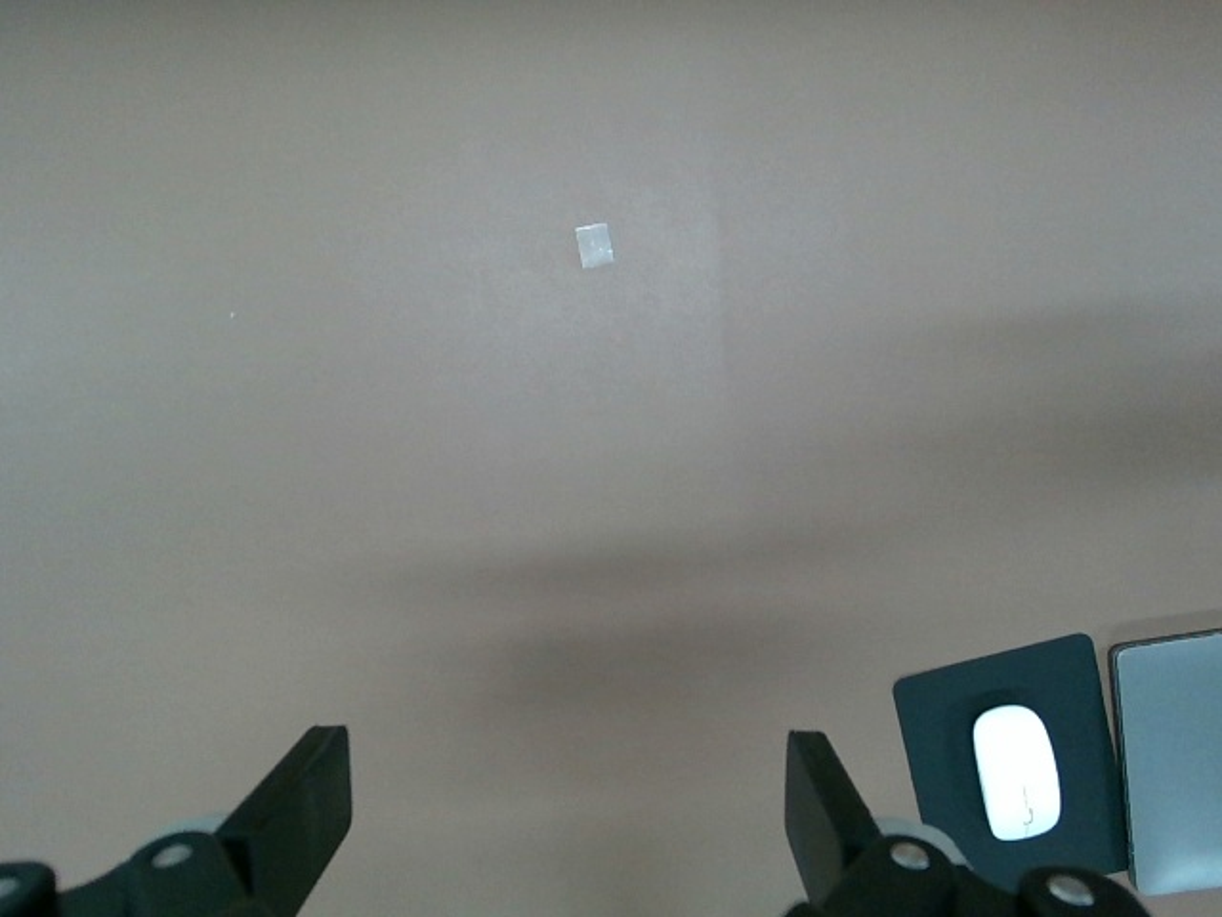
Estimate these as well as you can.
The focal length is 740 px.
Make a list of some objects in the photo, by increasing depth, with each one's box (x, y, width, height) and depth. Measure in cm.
small white square: [577, 224, 38, 45]; 55.0 cm
white computer mouse: [974, 705, 88, 136]; 57.3 cm
gray tablet: [1111, 630, 111, 264]; 57.8 cm
black mouse pad: [894, 634, 233, 256]; 58.3 cm

